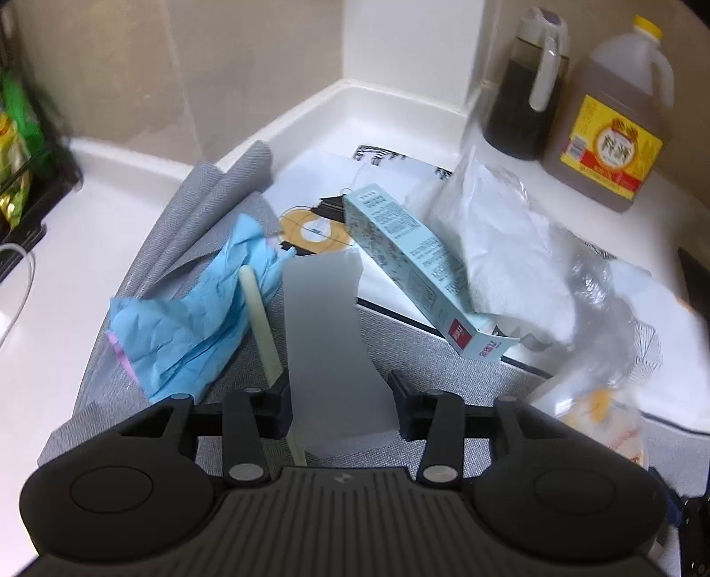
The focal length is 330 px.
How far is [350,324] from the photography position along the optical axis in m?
0.146

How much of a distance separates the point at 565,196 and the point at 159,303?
417mm

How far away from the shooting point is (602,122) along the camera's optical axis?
24.2 centimetres

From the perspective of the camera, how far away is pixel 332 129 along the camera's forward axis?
13.65 inches

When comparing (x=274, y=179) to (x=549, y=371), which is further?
(x=274, y=179)

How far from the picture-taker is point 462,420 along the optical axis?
8.2 cm

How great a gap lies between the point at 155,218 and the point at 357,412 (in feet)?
0.918

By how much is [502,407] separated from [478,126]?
1.381 feet

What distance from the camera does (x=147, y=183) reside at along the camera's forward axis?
10.36 inches

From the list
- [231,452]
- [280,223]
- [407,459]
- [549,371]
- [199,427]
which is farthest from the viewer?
[280,223]

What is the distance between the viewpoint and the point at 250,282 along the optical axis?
7.68 inches

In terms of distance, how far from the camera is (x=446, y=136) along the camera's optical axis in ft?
1.092

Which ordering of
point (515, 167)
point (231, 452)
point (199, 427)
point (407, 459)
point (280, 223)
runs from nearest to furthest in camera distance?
point (231, 452), point (199, 427), point (407, 459), point (280, 223), point (515, 167)

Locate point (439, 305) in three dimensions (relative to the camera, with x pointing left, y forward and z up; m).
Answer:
(-0.057, 0.196, -0.005)

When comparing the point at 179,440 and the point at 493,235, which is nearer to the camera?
the point at 179,440

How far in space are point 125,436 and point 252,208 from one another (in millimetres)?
212

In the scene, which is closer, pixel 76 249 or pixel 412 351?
pixel 412 351

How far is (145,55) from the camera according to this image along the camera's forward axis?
5.81 inches

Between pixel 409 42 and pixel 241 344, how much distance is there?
0.332m

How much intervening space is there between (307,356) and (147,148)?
0.826 feet

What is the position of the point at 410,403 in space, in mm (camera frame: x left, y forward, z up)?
(-21, 103, -35)

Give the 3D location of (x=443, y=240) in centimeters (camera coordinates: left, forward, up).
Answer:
(-6.2, 20.1, 3.6)

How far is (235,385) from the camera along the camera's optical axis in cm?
19.0
